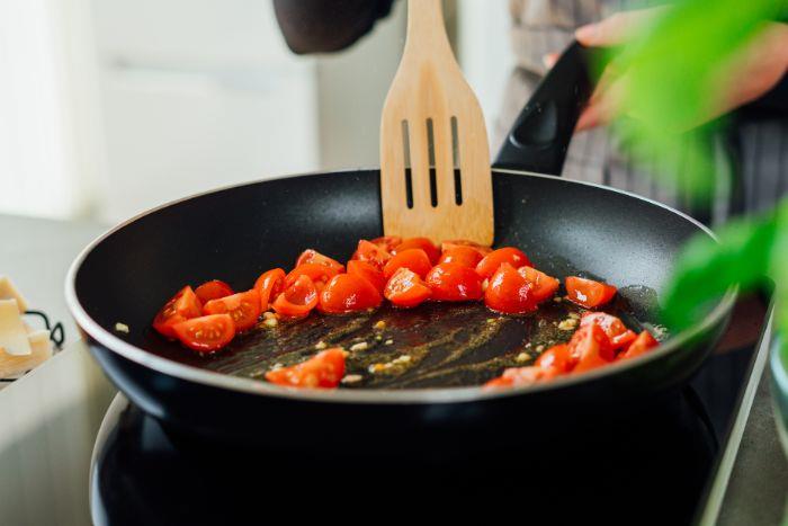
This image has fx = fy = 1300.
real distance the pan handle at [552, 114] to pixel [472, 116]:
43mm.
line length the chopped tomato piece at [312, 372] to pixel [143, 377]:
98mm.
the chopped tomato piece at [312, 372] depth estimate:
548mm.
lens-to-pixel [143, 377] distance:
468mm.
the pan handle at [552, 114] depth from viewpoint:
702mm.
